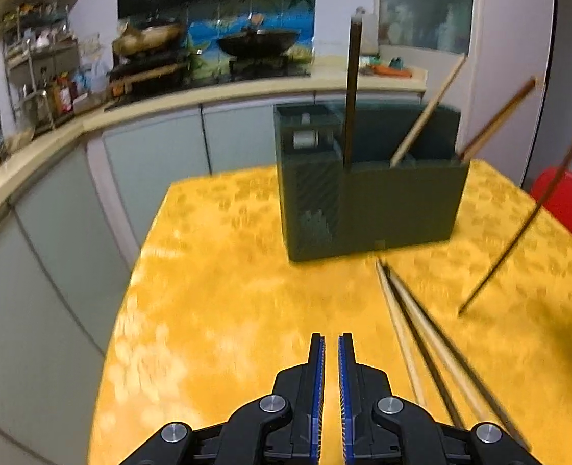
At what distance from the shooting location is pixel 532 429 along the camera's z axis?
15.6 cm

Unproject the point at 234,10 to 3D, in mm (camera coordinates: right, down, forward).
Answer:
(-277, -1032, 1177)

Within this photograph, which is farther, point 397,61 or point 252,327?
point 397,61

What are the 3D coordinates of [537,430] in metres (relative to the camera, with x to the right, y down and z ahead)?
(0.201, 0.158, 0.153)

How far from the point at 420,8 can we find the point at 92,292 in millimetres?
1509

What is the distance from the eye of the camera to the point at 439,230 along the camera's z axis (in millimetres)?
351

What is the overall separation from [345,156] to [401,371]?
197mm

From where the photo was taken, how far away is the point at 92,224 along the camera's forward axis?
0.96 metres

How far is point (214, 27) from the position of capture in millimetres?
1214

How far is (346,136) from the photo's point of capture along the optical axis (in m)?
0.26

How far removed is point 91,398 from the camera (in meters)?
0.71

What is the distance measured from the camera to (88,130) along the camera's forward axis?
880mm

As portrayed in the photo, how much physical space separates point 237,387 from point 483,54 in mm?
944

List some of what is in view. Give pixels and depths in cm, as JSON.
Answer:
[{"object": "dark green utensil holder", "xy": [386, 209], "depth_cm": 32.2}, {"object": "yellow-clothed desk", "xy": [232, 290], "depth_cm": 32.6}]

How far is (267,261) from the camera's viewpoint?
14.26 inches

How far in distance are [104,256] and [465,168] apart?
1.15 meters

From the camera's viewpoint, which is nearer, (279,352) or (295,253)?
(279,352)

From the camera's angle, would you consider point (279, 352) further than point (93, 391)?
No
